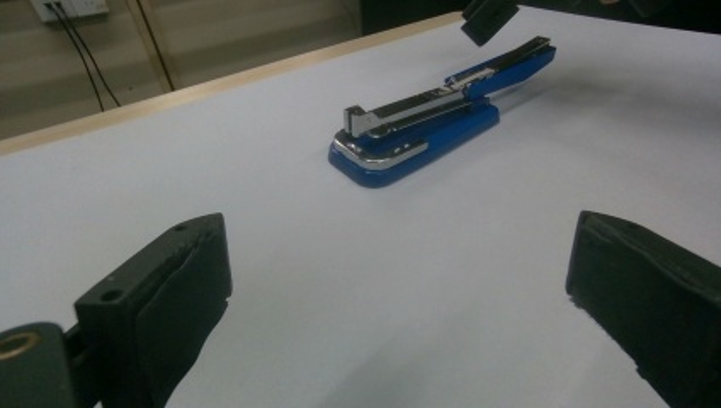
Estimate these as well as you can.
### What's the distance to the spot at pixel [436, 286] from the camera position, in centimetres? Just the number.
17.3

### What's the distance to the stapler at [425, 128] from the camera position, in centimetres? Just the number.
25.6

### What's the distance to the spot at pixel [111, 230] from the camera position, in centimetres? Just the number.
21.4

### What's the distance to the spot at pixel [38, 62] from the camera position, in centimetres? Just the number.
105.2

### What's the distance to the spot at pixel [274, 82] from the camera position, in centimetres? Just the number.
37.2

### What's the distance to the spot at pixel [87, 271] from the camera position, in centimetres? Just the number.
19.1

